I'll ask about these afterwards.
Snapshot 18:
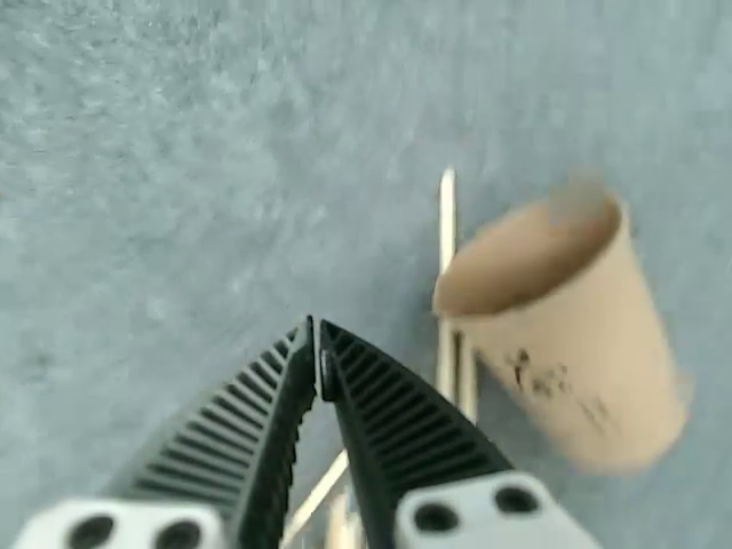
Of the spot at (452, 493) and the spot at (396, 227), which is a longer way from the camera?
The spot at (396, 227).
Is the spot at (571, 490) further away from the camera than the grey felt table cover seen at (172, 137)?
Yes.
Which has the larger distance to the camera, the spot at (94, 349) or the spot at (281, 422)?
The spot at (94, 349).
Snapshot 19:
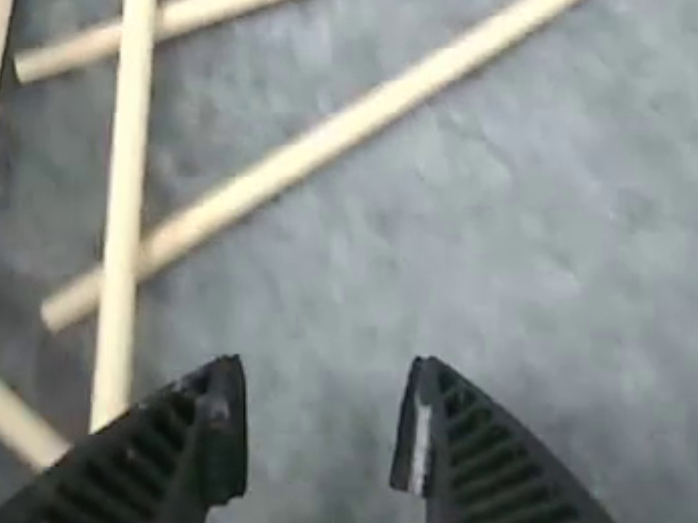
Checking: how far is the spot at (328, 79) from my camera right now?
Roughly 187 millimeters.
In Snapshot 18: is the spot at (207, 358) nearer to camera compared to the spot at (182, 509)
No.
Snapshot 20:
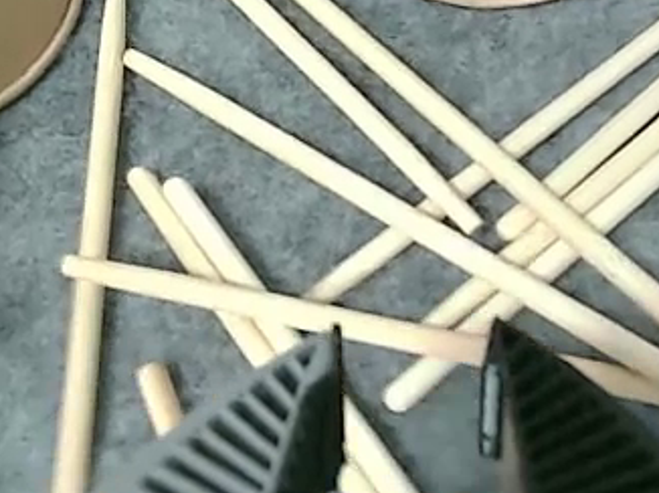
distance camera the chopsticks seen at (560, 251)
Roughly 165 millimeters.
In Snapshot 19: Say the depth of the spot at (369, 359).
Roughly 182 millimeters.
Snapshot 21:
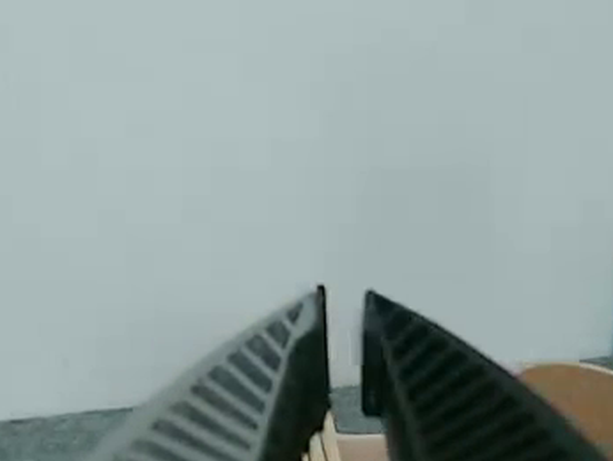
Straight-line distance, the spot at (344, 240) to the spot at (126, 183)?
Roughly 152 millimeters.
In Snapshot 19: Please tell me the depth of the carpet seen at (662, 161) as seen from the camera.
Roughly 197 millimeters.
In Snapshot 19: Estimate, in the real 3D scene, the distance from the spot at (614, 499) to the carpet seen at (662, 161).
Roughly 70 millimeters.
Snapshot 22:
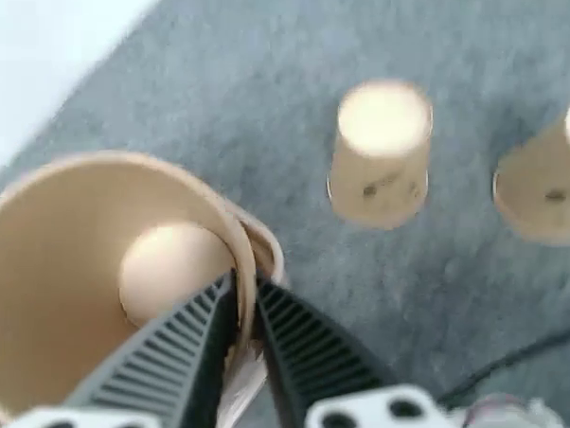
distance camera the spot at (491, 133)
Roughly 353 millimeters.
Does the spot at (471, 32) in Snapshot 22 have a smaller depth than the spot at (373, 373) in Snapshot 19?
No.
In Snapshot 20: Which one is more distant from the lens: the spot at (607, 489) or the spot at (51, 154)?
The spot at (51, 154).
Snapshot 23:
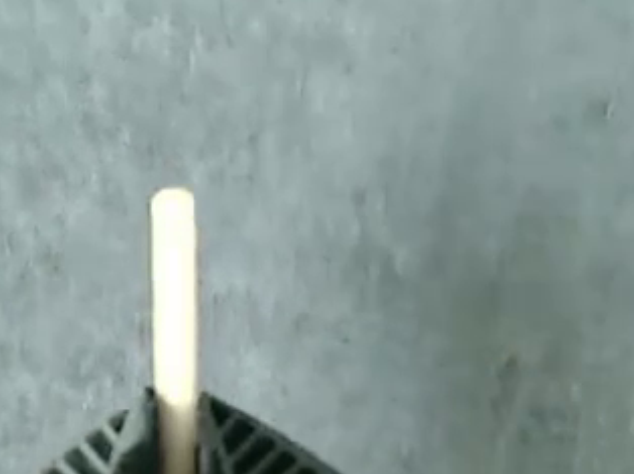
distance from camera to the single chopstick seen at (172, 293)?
Roughly 133 millimeters.
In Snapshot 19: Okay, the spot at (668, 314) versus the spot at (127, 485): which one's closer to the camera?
The spot at (127, 485).
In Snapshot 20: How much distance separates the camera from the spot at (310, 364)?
Roughly 118 millimeters.
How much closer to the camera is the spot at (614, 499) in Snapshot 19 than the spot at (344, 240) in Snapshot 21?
374 millimeters.
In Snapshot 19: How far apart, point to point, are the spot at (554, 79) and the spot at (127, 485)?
Roughly 131 millimeters.
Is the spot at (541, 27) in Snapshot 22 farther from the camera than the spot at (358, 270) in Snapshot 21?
No.
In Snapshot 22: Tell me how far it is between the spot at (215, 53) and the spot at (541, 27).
Roughly 293 millimeters.
